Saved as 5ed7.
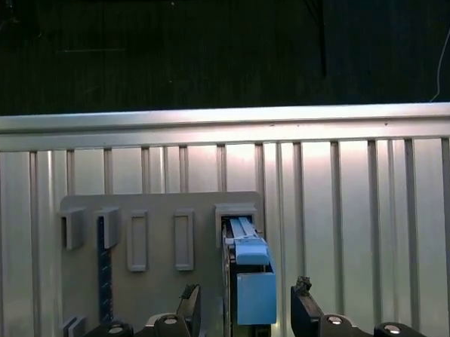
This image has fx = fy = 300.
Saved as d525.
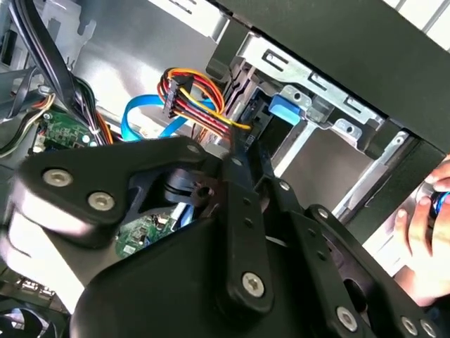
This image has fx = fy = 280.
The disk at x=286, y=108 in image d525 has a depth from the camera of 0.14 meters.
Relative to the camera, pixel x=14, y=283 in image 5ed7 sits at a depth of 0.31 meters.
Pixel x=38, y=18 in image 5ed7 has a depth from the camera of 1.11 meters.
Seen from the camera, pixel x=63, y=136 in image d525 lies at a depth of 0.29 meters.
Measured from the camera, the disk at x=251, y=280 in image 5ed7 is 0.15 meters away.
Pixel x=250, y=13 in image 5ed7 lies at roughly 1.12 meters from the camera.
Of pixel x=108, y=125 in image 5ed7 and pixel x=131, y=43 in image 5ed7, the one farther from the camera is pixel x=131, y=43 in image 5ed7.
